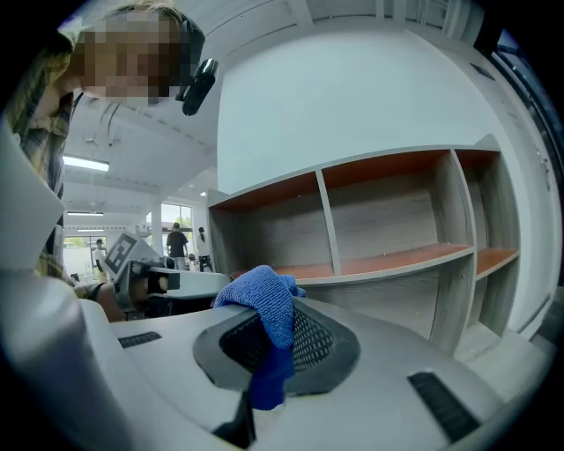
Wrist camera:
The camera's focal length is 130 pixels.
the surface at (310,244) camera range: 15 inches.
distance from camera to the surface at (246,328): 3 inches.
closest to lens, the surface at (293,313) or the surface at (379,125): The surface at (293,313).
the surface at (244,284) depth: 4 inches.
est. distance the surface at (240,293) to the surface at (197,158): 109 inches.
